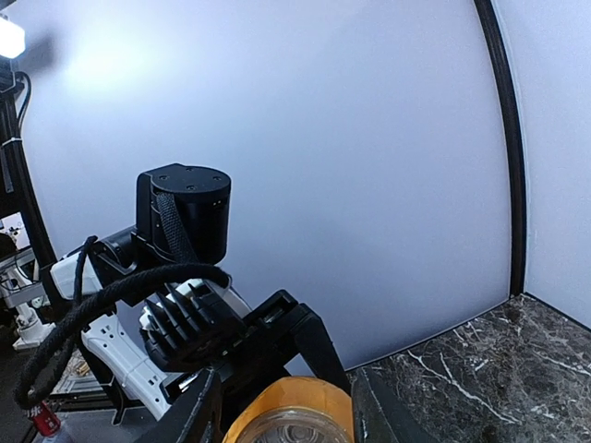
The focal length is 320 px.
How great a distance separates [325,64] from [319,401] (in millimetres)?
523

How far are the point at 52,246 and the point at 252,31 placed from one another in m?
0.539

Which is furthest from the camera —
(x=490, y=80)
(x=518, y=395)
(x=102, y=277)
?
(x=490, y=80)

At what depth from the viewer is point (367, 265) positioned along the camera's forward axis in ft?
1.937

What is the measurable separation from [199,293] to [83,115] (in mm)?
512

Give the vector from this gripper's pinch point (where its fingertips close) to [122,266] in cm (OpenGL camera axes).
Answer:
(-13.5, 1.6, -14.1)

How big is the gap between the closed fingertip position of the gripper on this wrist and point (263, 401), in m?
0.022

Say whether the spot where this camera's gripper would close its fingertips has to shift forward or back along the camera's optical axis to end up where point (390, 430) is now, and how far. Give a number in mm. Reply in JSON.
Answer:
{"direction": "back", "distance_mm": 35}

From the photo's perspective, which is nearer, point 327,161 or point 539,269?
point 327,161

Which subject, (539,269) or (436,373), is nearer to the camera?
(436,373)

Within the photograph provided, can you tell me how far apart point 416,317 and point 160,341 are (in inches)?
25.86

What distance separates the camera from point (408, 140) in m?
0.551

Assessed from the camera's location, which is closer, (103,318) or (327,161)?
(103,318)

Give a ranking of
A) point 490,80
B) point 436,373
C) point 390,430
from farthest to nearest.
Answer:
1. point 490,80
2. point 436,373
3. point 390,430

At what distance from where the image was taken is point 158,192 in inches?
7.35

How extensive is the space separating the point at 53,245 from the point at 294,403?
0.591m

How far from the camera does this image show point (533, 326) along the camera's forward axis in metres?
0.508

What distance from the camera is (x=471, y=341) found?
54.9cm

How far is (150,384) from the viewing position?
36.8 centimetres

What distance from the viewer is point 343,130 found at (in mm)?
529

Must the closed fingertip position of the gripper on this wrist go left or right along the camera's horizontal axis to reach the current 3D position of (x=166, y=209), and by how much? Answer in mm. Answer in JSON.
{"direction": "left", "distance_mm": 74}

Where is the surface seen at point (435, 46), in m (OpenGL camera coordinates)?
(0.297, 0.352, -0.519)

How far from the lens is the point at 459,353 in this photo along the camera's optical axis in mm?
531

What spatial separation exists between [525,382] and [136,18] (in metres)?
0.928

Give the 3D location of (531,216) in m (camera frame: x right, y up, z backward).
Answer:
(0.577, 0.014, -0.593)

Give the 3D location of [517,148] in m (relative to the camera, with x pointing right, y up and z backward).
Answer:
(0.521, 0.167, -0.570)

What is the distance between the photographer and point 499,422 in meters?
0.347
